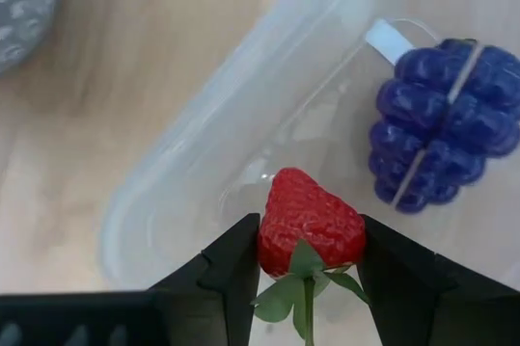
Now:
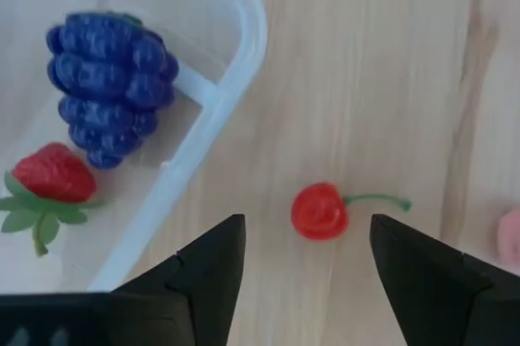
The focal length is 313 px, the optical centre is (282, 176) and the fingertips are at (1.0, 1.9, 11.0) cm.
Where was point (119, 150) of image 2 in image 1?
[440, 199]
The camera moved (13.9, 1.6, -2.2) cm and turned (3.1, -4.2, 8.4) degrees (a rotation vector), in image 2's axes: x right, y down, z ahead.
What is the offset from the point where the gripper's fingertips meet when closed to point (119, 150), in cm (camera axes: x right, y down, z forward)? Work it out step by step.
Same point in image 1: (440, 199)
Lens distortion: small
Corrected for the turn = (440, 199) rotated by (-3.1, 4.2, -8.4) degrees = (474, 191)
Parallax in x = 474 - 119 = 355 px
Pixels from centre = 474 - 282 = 192 px
Depth = (focal length * move right - pixels from centre * move ahead) / parallax = (313 * 13.9 - 192 * (-2.2)) / 355 = (4350.7 - (-422.4)) / 355 = 4773.1 / 355 = 13.4 cm
Right of the camera = (x - centre x) * depth / focal length = (119 - 282) * 13.4 / 313 = -7.0 cm
Down from the camera = (y - centre y) * depth / focal length = (150 - 176) * 13.4 / 313 = -1.1 cm
Offset = (right, down, depth) - fingertips = (-7.0, -1.1, 13.4) - (1.0, 1.9, 11.0) = (-8.0, -3.0, 2.4) cm
Between the fingers? no
